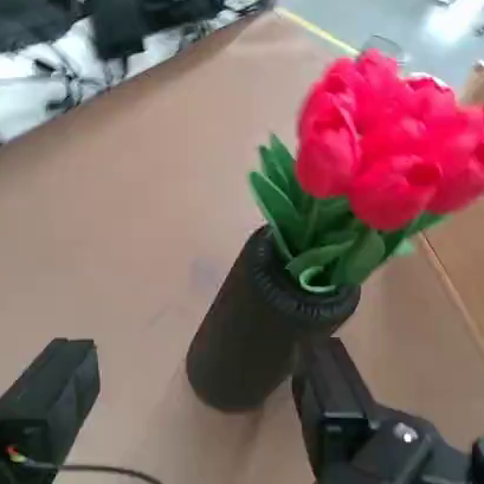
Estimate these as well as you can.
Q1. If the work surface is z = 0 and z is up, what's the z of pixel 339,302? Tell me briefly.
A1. Pixel 339,302 is 19.9 cm above the work surface.

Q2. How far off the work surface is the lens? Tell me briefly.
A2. The lens's height over the work surface is 44.8 cm.

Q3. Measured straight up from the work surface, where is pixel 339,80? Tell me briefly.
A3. Pixel 339,80 is 33.5 cm above the work surface.

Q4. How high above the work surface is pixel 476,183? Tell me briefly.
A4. Pixel 476,183 is 33.6 cm above the work surface.

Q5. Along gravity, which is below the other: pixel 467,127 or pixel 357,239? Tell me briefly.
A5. Of pixel 467,127 and pixel 357,239, pixel 357,239 is lower.

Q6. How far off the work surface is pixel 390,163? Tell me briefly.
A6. Relative to the work surface, the height of pixel 390,163 is 32.9 cm.

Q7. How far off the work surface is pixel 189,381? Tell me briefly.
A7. Relative to the work surface, the height of pixel 189,381 is 0.0 cm.

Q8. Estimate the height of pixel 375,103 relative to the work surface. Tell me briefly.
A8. Relative to the work surface, the height of pixel 375,103 is 33.2 cm.

